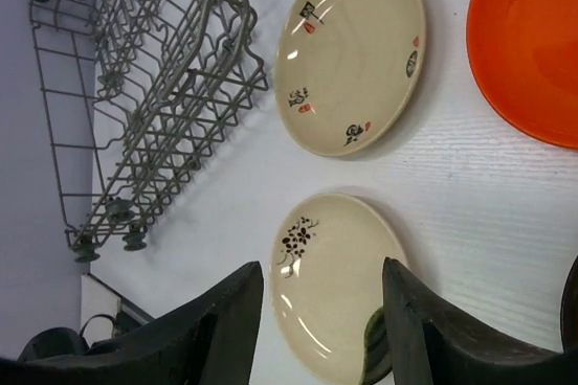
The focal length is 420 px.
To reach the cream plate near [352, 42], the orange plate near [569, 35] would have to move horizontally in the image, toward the left.
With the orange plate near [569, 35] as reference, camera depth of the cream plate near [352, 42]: farther.
